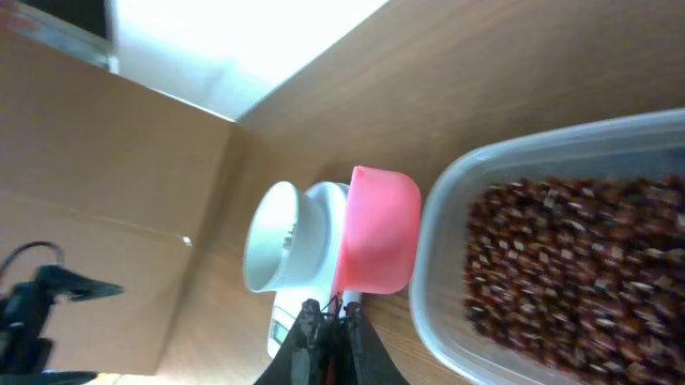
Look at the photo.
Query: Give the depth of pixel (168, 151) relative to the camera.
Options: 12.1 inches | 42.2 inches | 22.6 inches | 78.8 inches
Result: 42.2 inches
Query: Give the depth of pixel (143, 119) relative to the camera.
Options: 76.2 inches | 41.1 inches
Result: 41.1 inches
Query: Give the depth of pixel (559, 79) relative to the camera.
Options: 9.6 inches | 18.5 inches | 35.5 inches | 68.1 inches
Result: 9.6 inches
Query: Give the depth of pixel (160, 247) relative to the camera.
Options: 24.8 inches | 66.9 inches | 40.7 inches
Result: 40.7 inches
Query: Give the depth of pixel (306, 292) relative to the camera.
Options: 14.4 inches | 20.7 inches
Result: 14.4 inches
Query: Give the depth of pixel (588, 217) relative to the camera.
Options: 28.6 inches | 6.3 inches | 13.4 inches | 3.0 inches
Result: 6.3 inches
